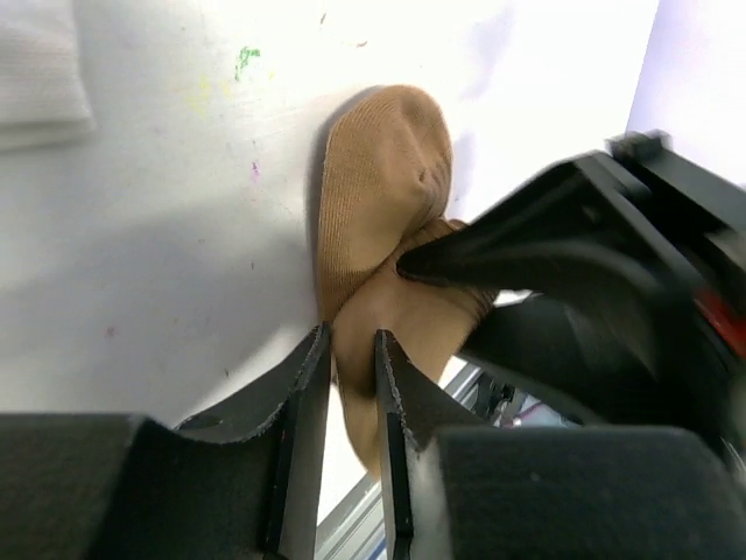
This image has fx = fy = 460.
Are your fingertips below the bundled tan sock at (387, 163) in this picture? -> yes
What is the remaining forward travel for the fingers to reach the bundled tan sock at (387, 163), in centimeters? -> 5.5 cm
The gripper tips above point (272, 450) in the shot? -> yes
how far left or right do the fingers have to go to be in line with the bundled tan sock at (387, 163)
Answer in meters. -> 0.011 m to the right
